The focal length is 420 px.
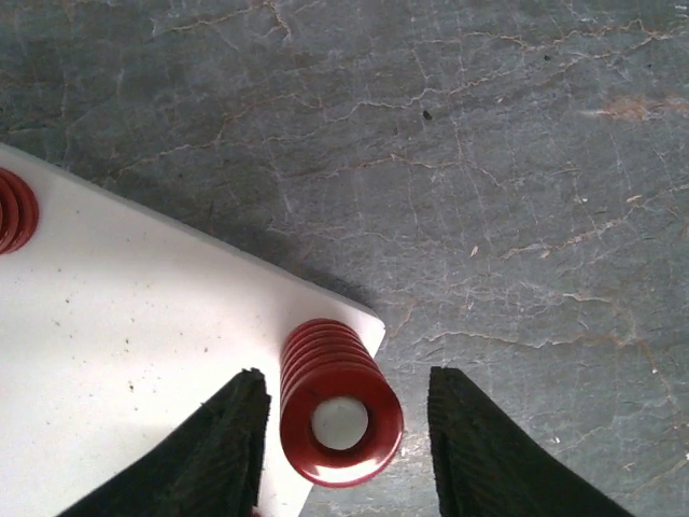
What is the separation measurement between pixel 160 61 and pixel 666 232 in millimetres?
226

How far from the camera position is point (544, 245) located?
18.1 centimetres

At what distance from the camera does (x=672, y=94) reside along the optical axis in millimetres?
184

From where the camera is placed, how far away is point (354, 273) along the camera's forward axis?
17.0 centimetres

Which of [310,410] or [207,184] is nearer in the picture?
[310,410]

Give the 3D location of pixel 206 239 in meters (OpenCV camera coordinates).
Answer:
(-0.053, -0.009, 0.153)

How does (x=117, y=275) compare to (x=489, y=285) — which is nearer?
(x=117, y=275)

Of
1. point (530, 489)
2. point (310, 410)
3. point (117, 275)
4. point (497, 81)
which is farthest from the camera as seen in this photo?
point (497, 81)

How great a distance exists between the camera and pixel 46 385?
14.5cm

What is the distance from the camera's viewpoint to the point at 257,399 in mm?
98

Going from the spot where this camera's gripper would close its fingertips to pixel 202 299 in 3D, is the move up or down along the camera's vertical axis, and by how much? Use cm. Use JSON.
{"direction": "up", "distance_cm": 2.0}

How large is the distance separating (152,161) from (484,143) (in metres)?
0.132

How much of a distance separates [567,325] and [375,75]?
0.135 m

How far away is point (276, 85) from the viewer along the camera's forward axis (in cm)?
16.1

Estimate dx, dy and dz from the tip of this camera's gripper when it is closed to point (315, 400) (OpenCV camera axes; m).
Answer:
(-0.009, -0.001, 0.004)

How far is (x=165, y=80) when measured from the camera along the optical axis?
15.5 centimetres

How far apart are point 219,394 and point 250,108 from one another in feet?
0.382

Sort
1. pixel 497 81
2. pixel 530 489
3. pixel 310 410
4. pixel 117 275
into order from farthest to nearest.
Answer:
pixel 497 81 > pixel 117 275 > pixel 310 410 > pixel 530 489

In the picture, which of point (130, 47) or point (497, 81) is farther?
point (497, 81)

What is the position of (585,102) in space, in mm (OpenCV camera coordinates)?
(101, -69, 179)

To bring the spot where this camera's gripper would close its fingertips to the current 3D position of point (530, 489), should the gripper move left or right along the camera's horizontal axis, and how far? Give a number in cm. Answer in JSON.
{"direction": "right", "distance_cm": 2.3}

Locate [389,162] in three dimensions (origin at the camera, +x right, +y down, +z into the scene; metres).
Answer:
(0.015, -0.041, 0.169)

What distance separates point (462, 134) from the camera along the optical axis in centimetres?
17.2

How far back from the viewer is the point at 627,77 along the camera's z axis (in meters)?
0.181

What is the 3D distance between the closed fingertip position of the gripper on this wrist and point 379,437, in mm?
12

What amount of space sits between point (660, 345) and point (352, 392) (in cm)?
17.1

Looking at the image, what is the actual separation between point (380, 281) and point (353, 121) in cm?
6.5
